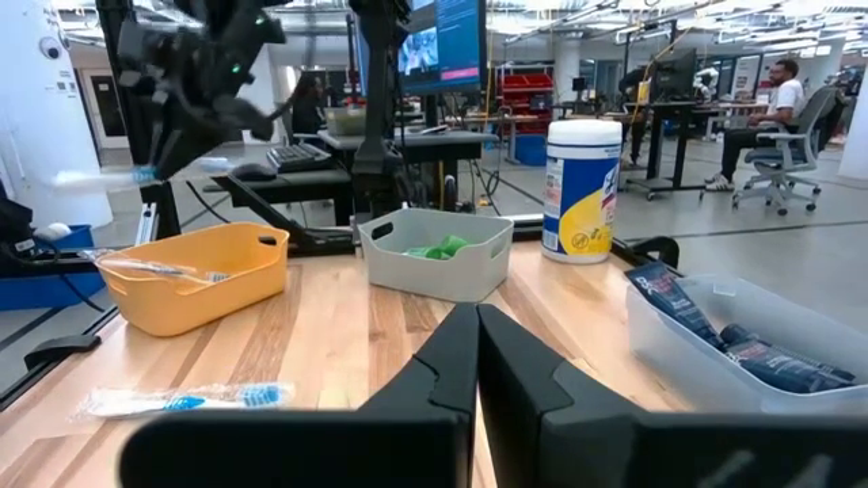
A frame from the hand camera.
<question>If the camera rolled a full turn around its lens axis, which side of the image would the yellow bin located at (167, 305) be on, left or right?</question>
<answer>left</answer>
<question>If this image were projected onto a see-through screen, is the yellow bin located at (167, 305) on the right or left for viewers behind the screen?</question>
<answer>right</answer>
